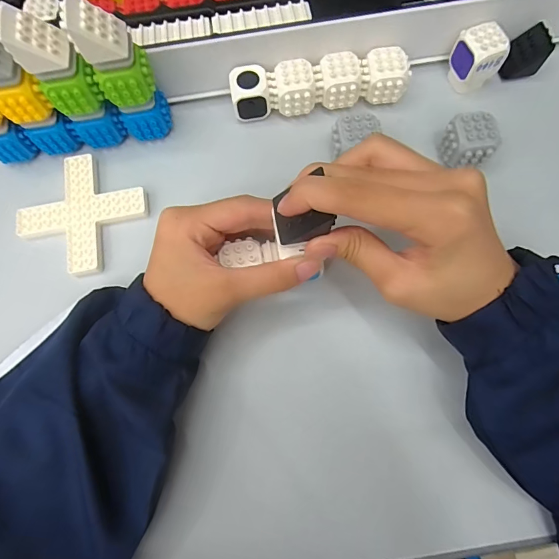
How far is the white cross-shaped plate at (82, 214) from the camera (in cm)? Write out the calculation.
Edges: (141, 187), (69, 274)
True size: about 9.1 cm
Size in pixels = sqrt((141 - 69)^2 + (274 - 187)^2) = 113 px
Focal length: about 380 px
Depth = focal length * true size / size in pixels = 380 * 9.1 / 113 = 30.6 cm
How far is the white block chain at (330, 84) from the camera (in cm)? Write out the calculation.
Edges: (230, 95), (410, 71)
True size: about 14.9 cm
Size in pixels = sqrt((410 - 230)^2 + (95 - 71)^2) = 182 px
Depth = focal length * true size / size in pixels = 380 * 14.9 / 182 = 31.1 cm
